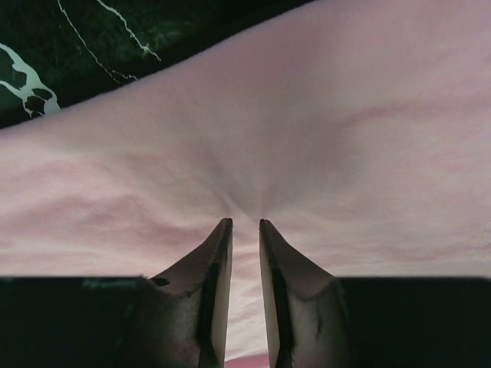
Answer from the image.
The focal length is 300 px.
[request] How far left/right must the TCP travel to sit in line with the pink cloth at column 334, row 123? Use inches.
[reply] right by 1.4 inches
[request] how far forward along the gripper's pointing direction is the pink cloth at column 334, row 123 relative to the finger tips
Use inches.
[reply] around 0.5 inches
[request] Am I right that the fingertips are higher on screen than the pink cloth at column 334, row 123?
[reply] no
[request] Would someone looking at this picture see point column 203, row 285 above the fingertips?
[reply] no
